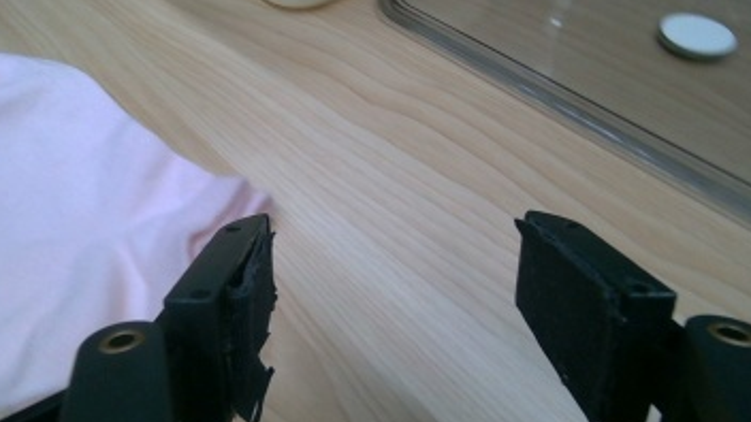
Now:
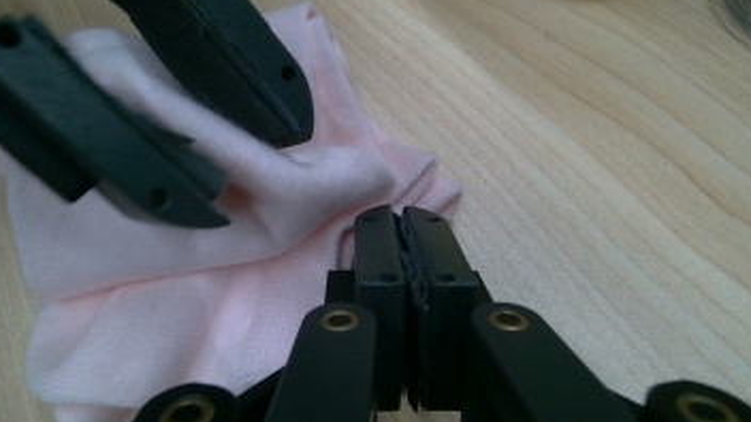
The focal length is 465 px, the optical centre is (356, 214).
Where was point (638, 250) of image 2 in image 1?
[320, 127]
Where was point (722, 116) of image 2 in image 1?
[374, 62]
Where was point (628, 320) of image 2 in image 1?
[311, 159]
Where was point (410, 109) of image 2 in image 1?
[190, 77]
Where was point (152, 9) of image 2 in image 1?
moved
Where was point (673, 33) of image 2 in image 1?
[352, 25]
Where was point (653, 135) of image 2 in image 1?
[335, 74]
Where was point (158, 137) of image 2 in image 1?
moved
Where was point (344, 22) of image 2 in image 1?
[149, 37]
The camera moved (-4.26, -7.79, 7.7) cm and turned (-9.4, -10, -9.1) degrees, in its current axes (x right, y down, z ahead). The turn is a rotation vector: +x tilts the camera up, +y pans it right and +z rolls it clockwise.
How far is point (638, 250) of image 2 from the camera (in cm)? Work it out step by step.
Same point in image 1: (320, 127)
Lens distortion: small
Without the rotation = (320, 127) rotated by (9.4, 10, 9.1) degrees = (423, 46)
Parallax in x = 423 − 638 = -215 px
Pixels from centre = 423 − 356 = 67 px
Depth = (focal length × move right − pixels from centre × move ahead) ÷ parallax = (465 × (-4.26) − 67 × 7.7) ÷ (-215) = (-1980.9 − 515.9) ÷ (-215) = -2496.8 ÷ (-215) = 11.6 cm
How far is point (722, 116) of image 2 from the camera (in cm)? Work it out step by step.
Same point in image 1: (374, 62)
Lens distortion: small
Without the rotation = (374, 62) rotated by (9.4, 10, 9.1) degrees = (494, -22)
Parallax in x = 494 − 722 = -228 px
Pixels from centre = 494 − 356 = 138 px
Depth = (focal length × move right − pixels from centre × move ahead) ÷ parallax = (465 × (-4.26) − 138 × 7.7) ÷ (-228) = (-1980.9 − 1062.6) ÷ (-228) = -3043.5 ÷ (-228) = 13.3 cm
